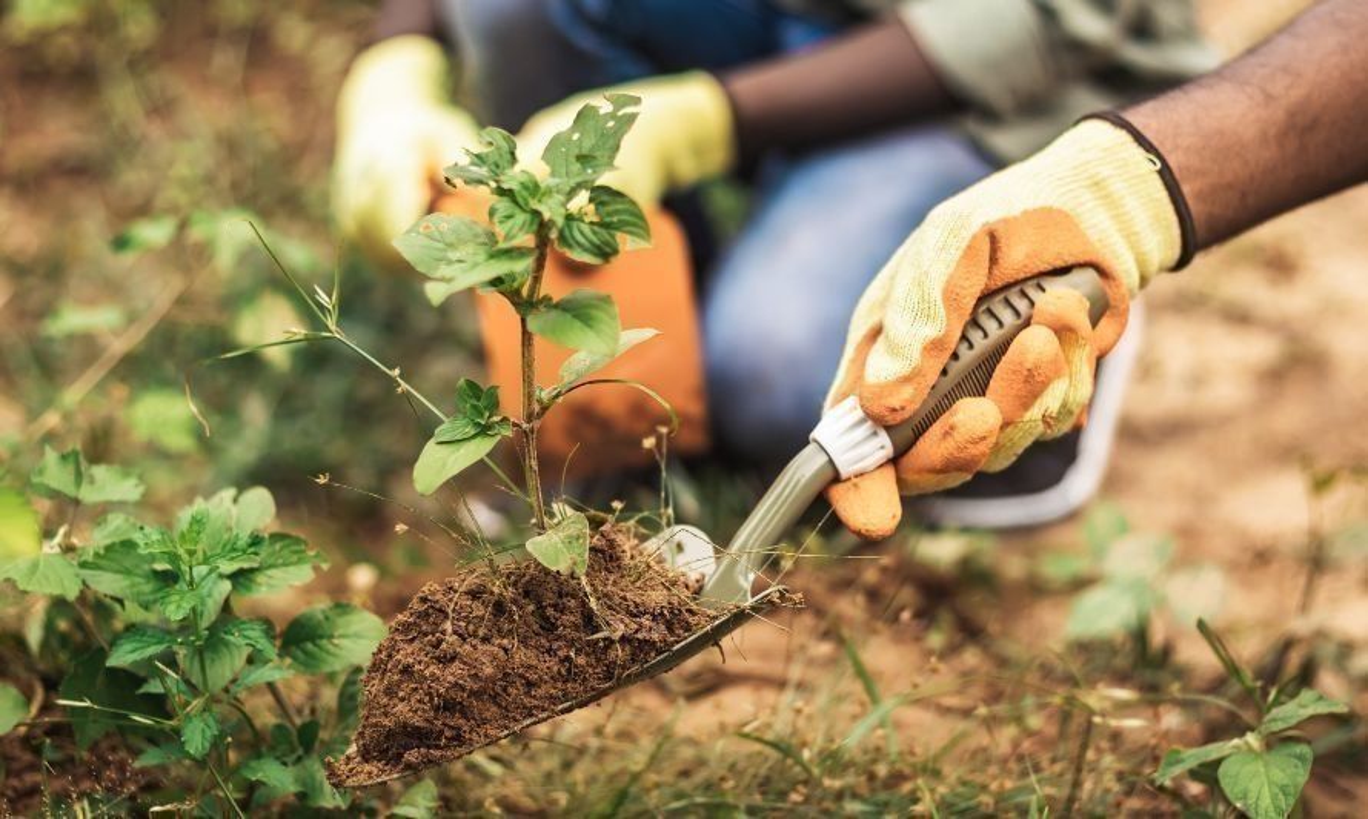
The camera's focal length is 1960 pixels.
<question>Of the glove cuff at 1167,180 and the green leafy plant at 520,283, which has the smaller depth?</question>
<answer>the green leafy plant</answer>
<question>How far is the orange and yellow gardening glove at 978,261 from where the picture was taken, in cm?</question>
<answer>68.7 centimetres</answer>
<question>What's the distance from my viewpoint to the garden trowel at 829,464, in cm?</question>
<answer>68.3 centimetres</answer>
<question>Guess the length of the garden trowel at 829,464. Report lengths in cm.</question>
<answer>31.2 centimetres</answer>
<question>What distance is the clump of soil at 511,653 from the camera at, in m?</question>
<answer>0.653 metres</answer>
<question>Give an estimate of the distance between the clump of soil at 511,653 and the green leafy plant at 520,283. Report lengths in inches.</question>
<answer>5.0 inches</answer>
